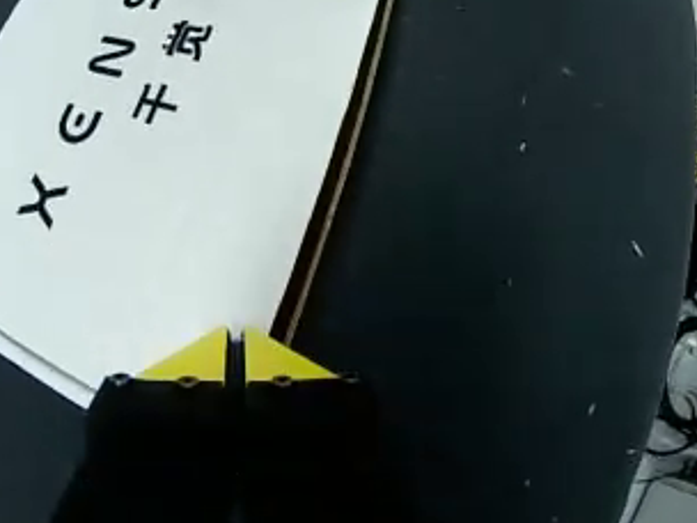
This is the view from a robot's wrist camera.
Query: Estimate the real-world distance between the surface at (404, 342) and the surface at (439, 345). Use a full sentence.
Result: The 3D distance between the surface at (404, 342) and the surface at (439, 345) comes to 0.011 m.
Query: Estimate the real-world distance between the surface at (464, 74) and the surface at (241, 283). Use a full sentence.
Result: The 3D distance between the surface at (464, 74) and the surface at (241, 283) comes to 0.112 m.
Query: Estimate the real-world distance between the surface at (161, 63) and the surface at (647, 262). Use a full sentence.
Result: The 3D distance between the surface at (161, 63) and the surface at (647, 262) comes to 0.181 m.
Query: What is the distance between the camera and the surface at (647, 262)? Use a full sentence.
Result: The estimated depth of the surface at (647, 262) from the camera is 0.155 m.
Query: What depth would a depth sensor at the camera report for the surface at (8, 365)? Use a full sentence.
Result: The camera's distance to the surface at (8, 365) comes out to 0.153 m.
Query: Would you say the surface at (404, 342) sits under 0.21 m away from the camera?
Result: yes
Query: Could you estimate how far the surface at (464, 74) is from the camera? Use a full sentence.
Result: Relative to the camera, the surface at (464, 74) sits at a depth of 0.167 m.
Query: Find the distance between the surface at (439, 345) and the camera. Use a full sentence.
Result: In camera coordinates, the surface at (439, 345) has a depth of 0.153 m.
